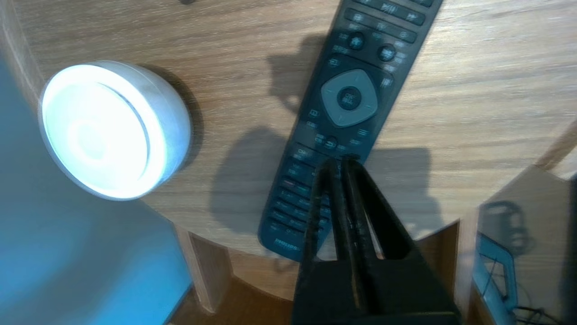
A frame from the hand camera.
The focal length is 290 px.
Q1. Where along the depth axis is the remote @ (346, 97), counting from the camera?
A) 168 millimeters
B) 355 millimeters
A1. A

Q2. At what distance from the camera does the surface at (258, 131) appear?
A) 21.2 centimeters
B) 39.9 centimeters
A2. A

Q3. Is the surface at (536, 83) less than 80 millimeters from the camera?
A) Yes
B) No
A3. B

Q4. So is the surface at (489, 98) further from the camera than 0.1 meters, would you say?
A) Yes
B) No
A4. A

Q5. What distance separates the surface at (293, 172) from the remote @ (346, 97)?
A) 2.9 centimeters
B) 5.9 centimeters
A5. B

